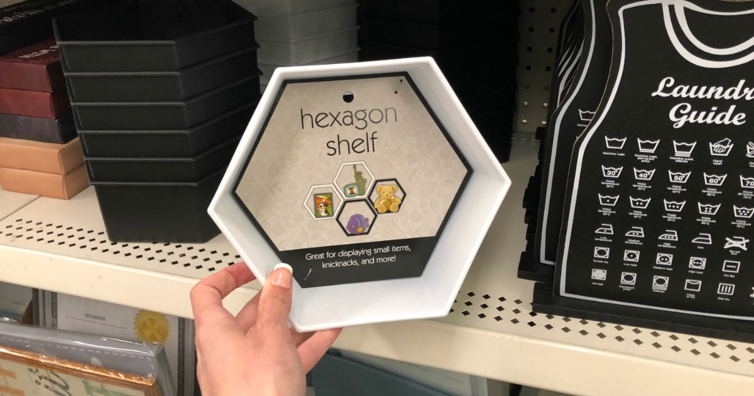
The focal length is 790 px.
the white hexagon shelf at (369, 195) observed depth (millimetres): 564
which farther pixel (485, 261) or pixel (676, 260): pixel (485, 261)
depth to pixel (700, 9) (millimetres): 492
